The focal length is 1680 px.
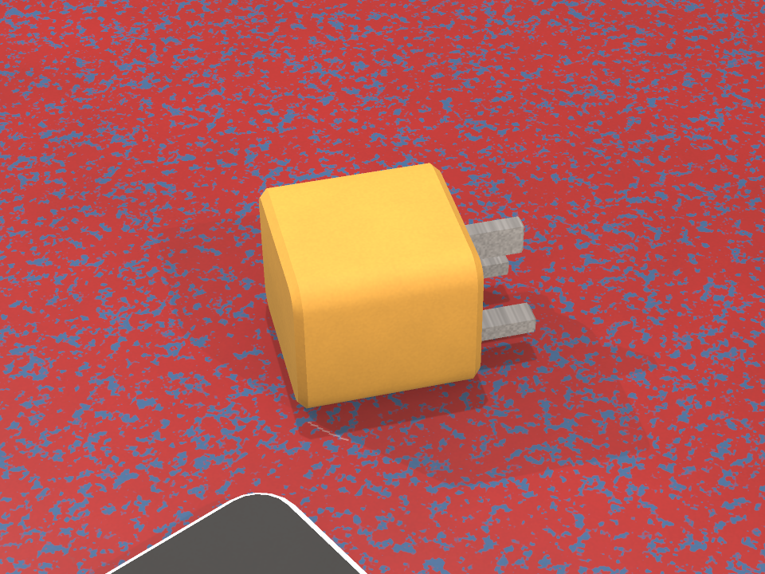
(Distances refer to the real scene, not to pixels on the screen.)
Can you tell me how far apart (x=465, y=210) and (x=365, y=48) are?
8.5 cm

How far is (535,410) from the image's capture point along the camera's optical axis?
394 millimetres

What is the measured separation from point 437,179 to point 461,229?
0.065ft

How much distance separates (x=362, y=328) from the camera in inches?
14.89

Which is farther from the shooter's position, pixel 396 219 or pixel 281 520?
pixel 396 219

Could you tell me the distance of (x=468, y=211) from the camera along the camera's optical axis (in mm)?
452

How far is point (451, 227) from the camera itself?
15.20 inches

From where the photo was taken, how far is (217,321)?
419 mm

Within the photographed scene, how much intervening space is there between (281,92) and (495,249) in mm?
121

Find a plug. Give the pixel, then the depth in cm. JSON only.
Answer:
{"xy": [382, 283], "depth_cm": 37.4}

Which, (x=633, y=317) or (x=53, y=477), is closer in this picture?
(x=53, y=477)

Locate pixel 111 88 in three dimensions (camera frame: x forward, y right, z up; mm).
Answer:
(498, -80, 59)

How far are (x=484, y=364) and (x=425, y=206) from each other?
0.140ft

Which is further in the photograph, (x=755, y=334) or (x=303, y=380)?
(x=755, y=334)

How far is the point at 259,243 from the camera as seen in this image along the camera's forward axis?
0.442 metres

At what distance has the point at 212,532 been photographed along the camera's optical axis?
35.6 centimetres

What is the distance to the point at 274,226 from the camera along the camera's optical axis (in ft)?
1.275

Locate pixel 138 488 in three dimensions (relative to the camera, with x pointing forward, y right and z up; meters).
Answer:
(0.377, -0.055, -0.045)
